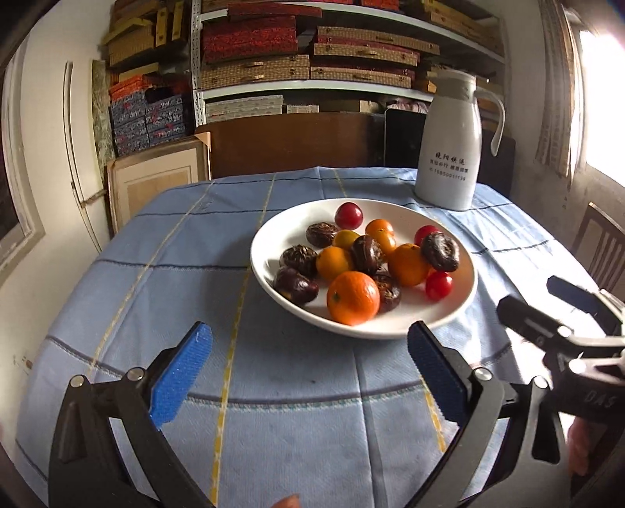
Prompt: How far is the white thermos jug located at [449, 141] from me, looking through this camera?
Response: 36.6 cm

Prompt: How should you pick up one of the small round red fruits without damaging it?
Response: Grip it gently, without squeezing.

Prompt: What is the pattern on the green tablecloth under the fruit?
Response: The tablecloth is blue rather than green, and it has yellow and dark stitched-looking lines.

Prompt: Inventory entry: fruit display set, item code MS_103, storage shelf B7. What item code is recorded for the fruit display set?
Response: MS_103

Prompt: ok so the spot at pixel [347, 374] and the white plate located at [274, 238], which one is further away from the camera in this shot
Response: The white plate located at [274, 238]

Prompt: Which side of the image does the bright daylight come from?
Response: The bright daylight comes from the window on the right side.

